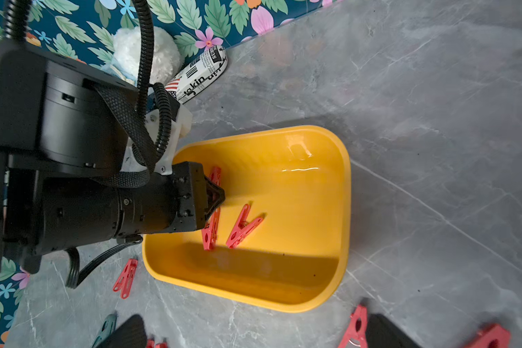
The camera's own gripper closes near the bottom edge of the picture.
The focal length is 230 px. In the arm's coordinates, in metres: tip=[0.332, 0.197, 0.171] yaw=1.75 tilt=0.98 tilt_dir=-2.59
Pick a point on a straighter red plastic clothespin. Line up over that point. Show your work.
Straighter red plastic clothespin: pixel (241, 230)
Where the gripper would land: (327, 316)
Gap right in the image ~ -0.090 m
Gap up in the image ~ 0.089 m
Image right, in the arm's axes = (cos(yaw), sin(yaw)) = (cos(1.75), sin(1.75)) = (-0.178, 0.984)
Image up, in the arm's axes = (-sin(yaw), cos(yaw)) = (-0.984, -0.178)
Move = gap right * image right + gap up * image up = -0.090 * (-0.178, 0.984) + 0.089 * (-0.984, -0.178) = (-0.072, -0.104) m
Target = tip + move = (0.332, 0.197) + (-0.072, -0.104) = (0.260, 0.093) m
Distance to move = sqrt((-0.072)**2 + (-0.104)**2) = 0.126 m
Already lined up (within 0.02 m)? 0.126 >= 0.02, so no
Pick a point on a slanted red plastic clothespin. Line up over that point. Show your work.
Slanted red plastic clothespin: pixel (124, 282)
Where the gripper would land: (327, 316)
Gap right in the image ~ -0.304 m
Gap up in the image ~ 0.038 m
Image right, in the arm's axes = (cos(yaw), sin(yaw)) = (cos(1.75), sin(1.75)) = (-0.178, 0.984)
Image up, in the arm's axes = (-sin(yaw), cos(yaw)) = (-0.984, -0.178)
Move = gap right * image right + gap up * image up = -0.304 * (-0.178, 0.984) + 0.038 * (-0.984, -0.178) = (0.017, -0.306) m
Target = tip + move = (0.332, 0.197) + (0.017, -0.306) = (0.349, -0.109) m
Distance to move = sqrt(0.017**2 + (-0.306)**2) = 0.306 m
Already lined up (within 0.02 m)? 0.306 >= 0.02, so no
